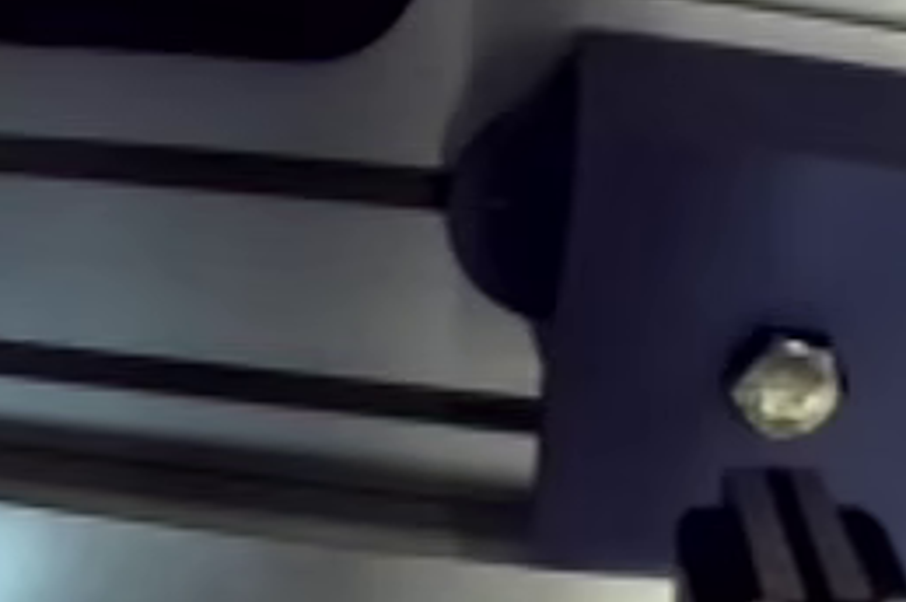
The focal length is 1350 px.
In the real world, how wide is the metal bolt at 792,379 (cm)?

1.7 centimeters

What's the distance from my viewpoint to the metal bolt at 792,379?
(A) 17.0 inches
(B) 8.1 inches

(B) 8.1 inches

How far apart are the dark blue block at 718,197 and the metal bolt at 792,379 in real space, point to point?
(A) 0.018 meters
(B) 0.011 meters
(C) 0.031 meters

(C) 0.031 meters

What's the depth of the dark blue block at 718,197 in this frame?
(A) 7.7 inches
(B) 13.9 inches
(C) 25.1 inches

(A) 7.7 inches

